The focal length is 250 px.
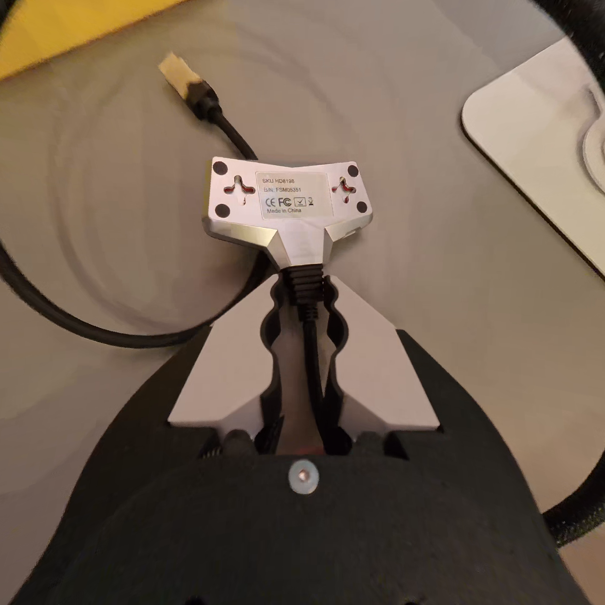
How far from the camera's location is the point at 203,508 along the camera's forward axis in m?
0.04

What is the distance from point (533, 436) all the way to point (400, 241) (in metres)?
0.14

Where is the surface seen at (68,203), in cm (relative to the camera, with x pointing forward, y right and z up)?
(17.5, -16.2, 6.8)

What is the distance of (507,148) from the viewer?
0.19m

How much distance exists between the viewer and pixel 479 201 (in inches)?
7.11

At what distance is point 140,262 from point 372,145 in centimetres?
18.4

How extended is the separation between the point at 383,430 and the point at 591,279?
208 millimetres

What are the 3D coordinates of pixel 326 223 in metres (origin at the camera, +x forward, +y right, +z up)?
(0.147, 0.014, 0.046)

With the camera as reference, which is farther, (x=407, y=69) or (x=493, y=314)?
(x=407, y=69)

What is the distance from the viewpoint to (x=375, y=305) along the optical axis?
0.16m

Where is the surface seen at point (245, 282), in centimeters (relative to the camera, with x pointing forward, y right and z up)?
(16.6, -3.7, 1.3)

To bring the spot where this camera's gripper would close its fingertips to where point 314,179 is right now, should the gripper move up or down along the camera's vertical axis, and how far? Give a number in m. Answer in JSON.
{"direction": "up", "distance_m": 0.057}

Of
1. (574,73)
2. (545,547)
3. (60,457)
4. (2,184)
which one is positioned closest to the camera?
(545,547)

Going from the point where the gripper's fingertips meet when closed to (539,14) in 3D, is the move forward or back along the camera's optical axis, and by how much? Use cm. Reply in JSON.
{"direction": "forward", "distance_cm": 6.5}

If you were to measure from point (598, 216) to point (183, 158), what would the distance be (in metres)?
0.29

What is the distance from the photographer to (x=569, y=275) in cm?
16.9

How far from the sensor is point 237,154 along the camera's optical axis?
0.610 feet

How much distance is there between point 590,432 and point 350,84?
28.5 cm

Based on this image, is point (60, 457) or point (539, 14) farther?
point (539, 14)

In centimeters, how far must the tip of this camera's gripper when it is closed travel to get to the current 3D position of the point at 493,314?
12.6

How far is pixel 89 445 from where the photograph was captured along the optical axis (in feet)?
0.47

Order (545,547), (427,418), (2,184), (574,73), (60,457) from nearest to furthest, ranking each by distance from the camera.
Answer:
1. (545,547)
2. (427,418)
3. (60,457)
4. (2,184)
5. (574,73)

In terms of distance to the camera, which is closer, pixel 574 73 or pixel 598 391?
pixel 598 391

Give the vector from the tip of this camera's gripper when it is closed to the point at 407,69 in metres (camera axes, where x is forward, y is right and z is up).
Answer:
(0.051, 0.084, 0.172)

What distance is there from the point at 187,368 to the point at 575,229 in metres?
0.25

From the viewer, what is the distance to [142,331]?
0.16 meters

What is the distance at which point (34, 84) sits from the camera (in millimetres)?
195
